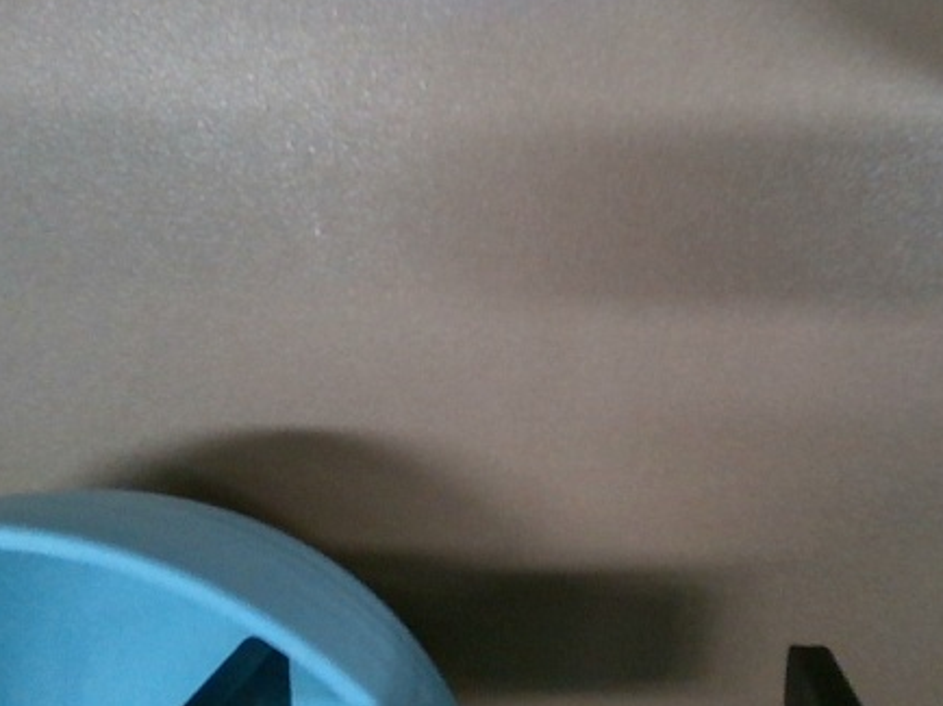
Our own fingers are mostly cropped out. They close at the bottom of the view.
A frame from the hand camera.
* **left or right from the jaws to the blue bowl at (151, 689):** left
